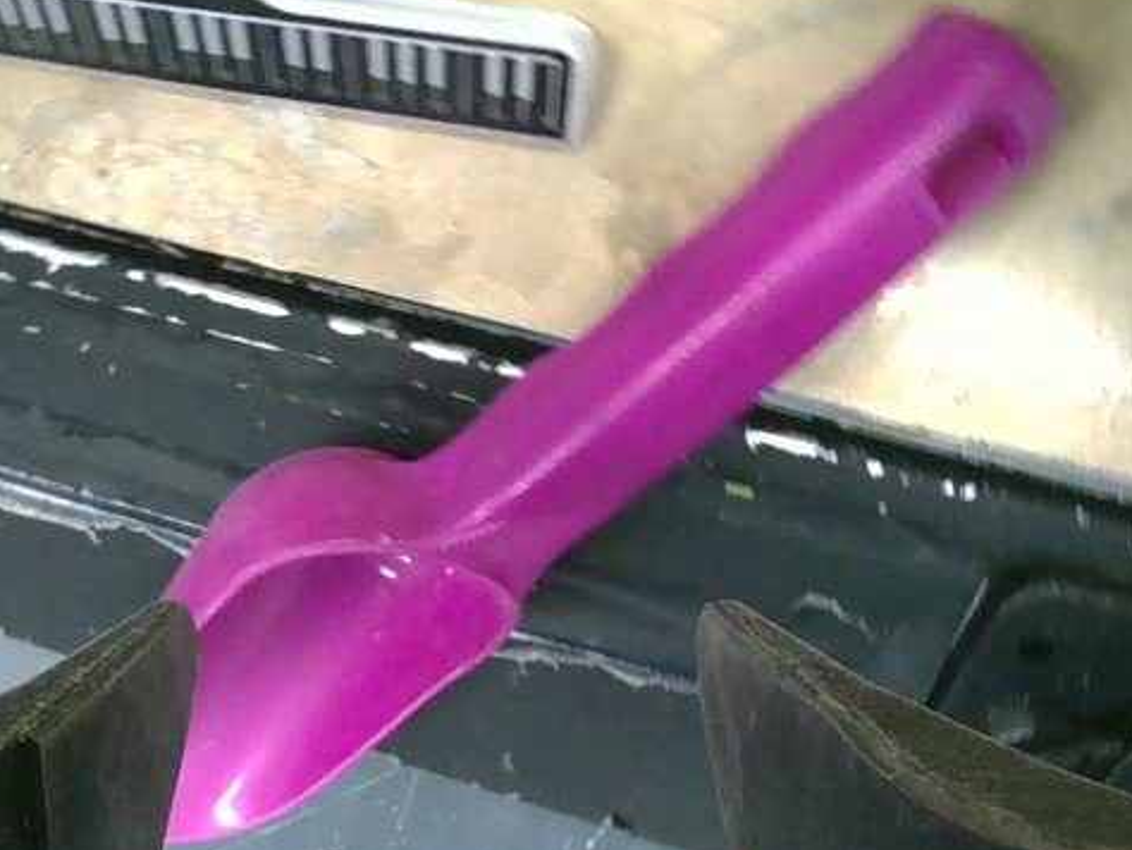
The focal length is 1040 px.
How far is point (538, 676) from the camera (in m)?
0.235
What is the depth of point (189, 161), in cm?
20.1
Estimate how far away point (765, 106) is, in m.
0.170
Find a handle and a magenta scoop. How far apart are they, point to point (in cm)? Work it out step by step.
Handle: pixel (911, 154), depth: about 14.4 cm
Magenta scoop: pixel (364, 538), depth: about 17.8 cm
Gap in the image plane: about 9.6 cm
Depth gap = 17.8 - 14.4 = 3.4 cm
Distance = sqrt(gap in the image plane^2 + depth gap^2) = sqrt(9.6^2 + 3.4^2) = 10.2 cm
